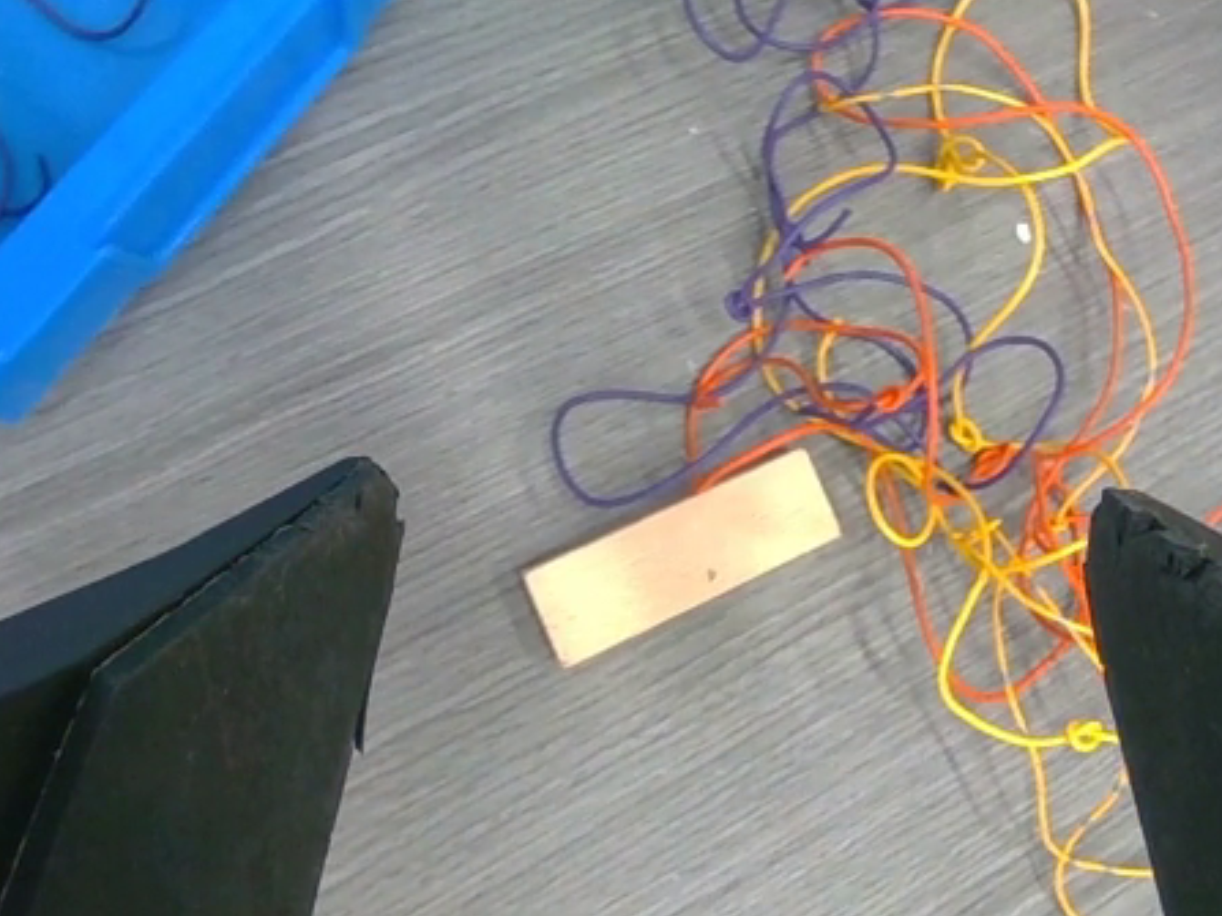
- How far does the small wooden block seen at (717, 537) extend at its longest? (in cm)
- 7.4 centimetres
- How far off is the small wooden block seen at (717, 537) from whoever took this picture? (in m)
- 0.286 metres
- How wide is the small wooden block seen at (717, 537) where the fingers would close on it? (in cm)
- 2.5 centimetres
